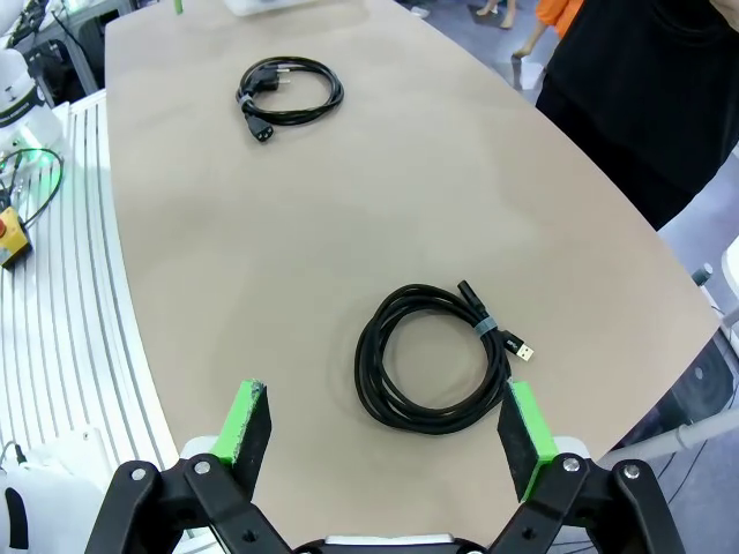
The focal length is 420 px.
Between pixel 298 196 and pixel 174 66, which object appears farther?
pixel 174 66

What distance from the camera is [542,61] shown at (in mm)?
2335

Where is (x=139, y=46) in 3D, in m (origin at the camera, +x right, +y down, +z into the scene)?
(-0.463, -0.478, 0.641)

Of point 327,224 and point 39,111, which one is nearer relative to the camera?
point 327,224

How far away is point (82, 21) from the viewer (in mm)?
1245

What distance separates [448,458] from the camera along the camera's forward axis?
32.2cm

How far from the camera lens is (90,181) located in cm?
65.0

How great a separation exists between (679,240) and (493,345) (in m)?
1.908

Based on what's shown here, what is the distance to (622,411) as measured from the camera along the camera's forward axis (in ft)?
1.128

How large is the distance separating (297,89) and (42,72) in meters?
2.341

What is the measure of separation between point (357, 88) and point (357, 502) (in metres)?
0.525

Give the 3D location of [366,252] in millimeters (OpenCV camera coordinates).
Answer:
(-5, -34, 418)

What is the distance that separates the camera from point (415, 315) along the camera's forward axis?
15.20 inches

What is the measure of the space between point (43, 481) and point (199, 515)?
16.66 inches

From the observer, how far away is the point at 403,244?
42.4 cm

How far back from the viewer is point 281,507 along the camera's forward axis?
0.296 meters

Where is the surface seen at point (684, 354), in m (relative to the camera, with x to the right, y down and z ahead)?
(0.356, 0.078, 0.375)

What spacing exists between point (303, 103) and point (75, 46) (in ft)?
5.642

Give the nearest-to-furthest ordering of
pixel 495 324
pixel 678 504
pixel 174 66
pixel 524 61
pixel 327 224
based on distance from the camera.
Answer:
pixel 495 324, pixel 327 224, pixel 174 66, pixel 678 504, pixel 524 61

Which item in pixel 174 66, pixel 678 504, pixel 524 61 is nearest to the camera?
pixel 174 66

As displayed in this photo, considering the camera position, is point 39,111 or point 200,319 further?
point 39,111

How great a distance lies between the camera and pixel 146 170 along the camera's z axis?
466mm

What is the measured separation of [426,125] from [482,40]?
247.4 cm
